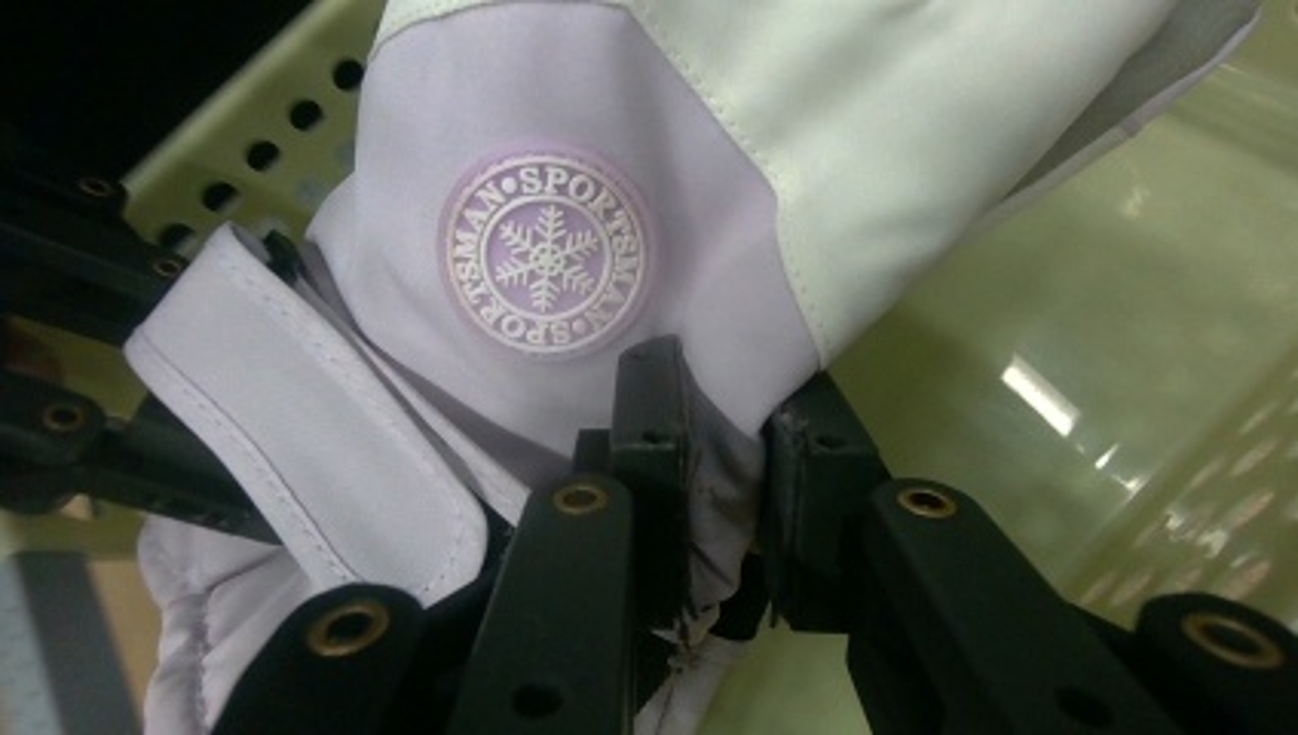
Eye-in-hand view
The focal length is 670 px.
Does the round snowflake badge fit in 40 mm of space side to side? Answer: Yes
